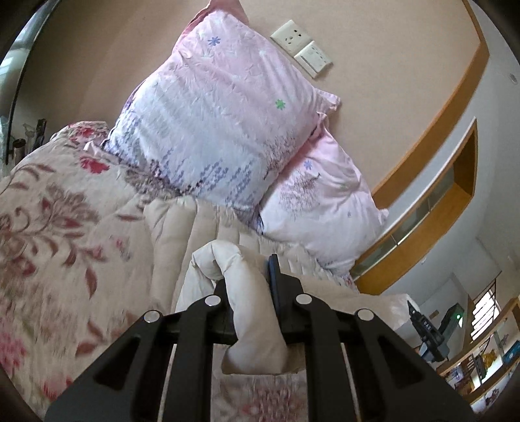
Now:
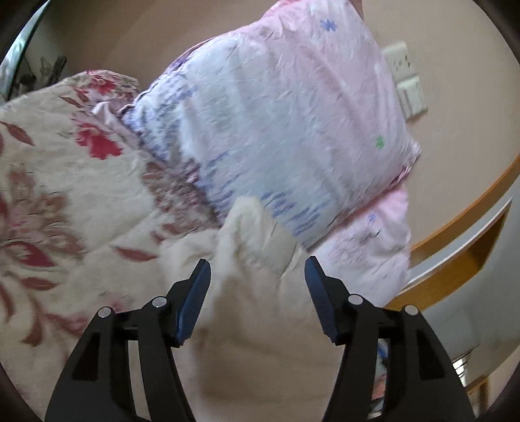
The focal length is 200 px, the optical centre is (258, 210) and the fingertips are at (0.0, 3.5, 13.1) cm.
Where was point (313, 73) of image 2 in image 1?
[210, 79]
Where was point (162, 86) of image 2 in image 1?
[123, 121]
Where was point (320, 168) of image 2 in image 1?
[236, 137]
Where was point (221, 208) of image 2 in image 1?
[179, 186]
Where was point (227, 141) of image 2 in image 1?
[170, 141]
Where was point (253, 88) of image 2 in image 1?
[175, 104]
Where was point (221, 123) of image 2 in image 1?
[163, 132]
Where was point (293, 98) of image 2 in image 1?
[201, 100]
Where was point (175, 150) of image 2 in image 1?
[141, 157]
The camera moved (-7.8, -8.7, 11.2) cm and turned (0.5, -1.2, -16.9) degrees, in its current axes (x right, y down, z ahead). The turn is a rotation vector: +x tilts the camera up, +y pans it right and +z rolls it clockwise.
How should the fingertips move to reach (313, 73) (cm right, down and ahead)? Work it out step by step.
In image 1: (210, 79)
Lens distortion: too large to triangulate
Depth ≈ 20.1 cm
Right of the camera ≈ 6.8 cm
Down from the camera ≈ -17.2 cm
Offset = (right, down, depth) - fingertips = (6.8, -17.2, 20.1) - (0.0, 3.5, 13.1) = (6.8, -20.7, 7.0) cm
Between the fingers? no
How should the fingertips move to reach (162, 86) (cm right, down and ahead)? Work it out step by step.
In image 1: (123, 121)
Lens distortion: too large to triangulate
Depth ≈ 18.6 cm
Right of the camera ≈ -11.6 cm
Down from the camera ≈ -15.0 cm
Offset = (right, down, depth) - fingertips = (-11.6, -15.0, 18.6) - (0.0, 3.5, 13.1) = (-11.6, -18.5, 5.5) cm
Between the fingers? no
